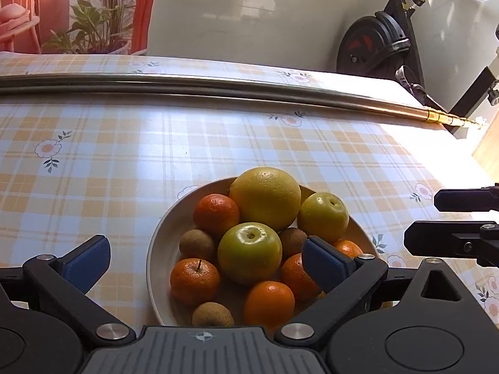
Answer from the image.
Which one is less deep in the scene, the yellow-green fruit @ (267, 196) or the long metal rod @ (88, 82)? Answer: I'd say the yellow-green fruit.
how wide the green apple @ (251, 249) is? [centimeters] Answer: About 4.7 cm.
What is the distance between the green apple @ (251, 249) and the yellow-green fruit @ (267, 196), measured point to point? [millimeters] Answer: They're about 53 mm apart.
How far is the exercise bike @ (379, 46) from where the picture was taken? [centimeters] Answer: Around 115.5 cm.
